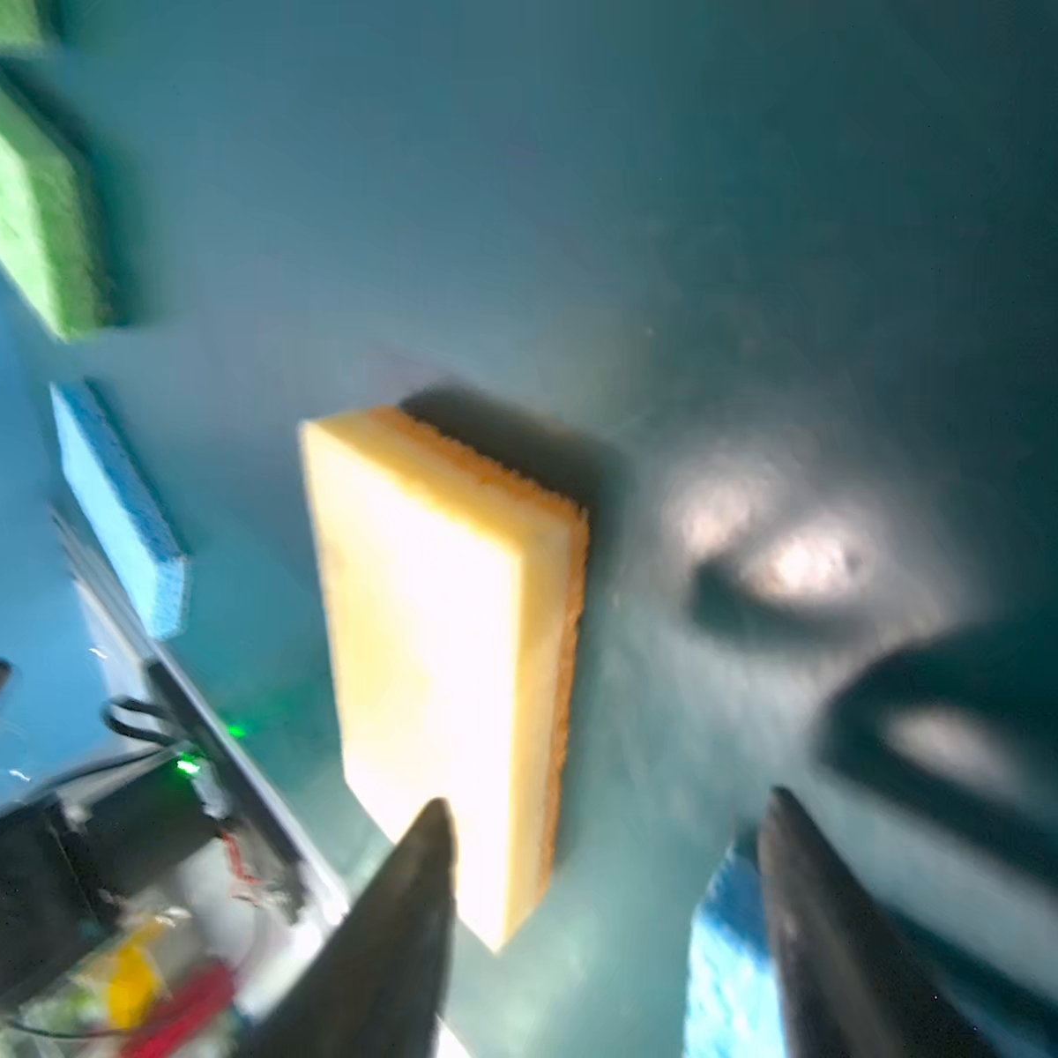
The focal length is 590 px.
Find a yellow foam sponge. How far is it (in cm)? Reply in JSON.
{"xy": [448, 548], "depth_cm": 10.6}
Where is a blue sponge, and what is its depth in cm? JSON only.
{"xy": [148, 560], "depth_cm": 30.1}
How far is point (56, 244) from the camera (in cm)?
23.3
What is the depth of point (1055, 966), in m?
0.085
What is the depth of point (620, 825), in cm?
13.9
